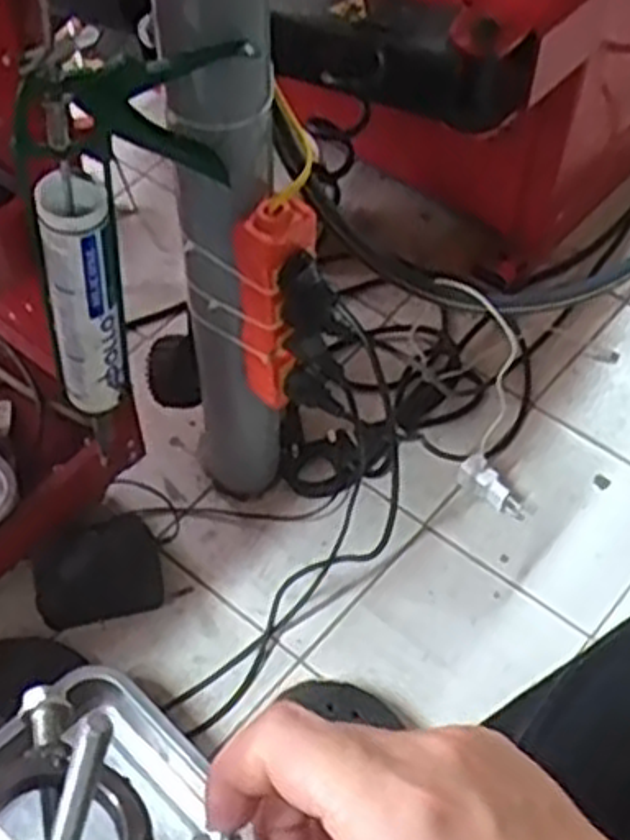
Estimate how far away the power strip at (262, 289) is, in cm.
81.7
